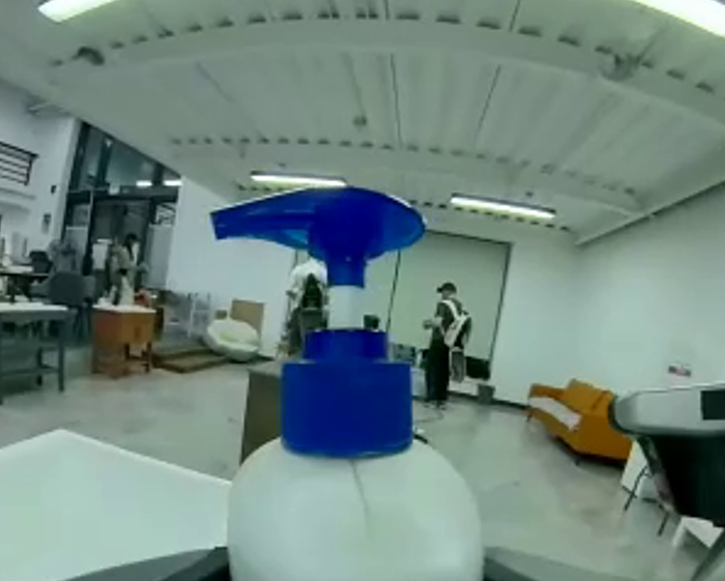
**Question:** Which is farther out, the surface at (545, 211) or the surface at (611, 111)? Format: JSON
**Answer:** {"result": "surface at (545, 211)"}

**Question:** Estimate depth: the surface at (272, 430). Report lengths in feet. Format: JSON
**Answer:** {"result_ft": 4.9}

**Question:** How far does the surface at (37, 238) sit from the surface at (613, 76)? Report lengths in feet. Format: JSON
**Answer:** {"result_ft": 28.3}

